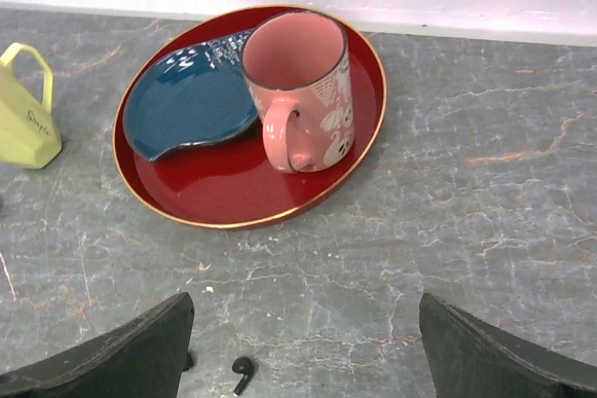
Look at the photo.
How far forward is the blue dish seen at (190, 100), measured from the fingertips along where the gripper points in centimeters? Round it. 34 centimeters.
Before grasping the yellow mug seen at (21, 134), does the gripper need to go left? Yes.
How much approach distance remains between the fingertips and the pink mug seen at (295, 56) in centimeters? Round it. Roughly 26 centimeters.
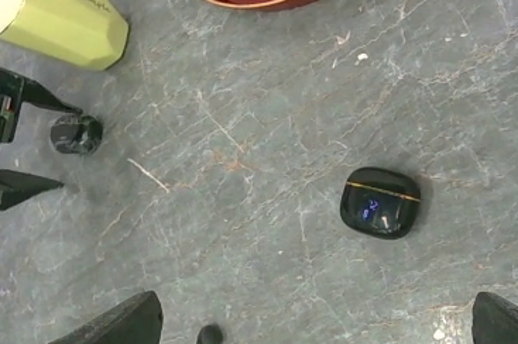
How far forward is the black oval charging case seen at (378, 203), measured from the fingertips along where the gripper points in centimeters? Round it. 16 centimeters.
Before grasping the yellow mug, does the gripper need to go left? Yes.
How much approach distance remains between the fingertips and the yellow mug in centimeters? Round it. Roughly 36 centimeters.
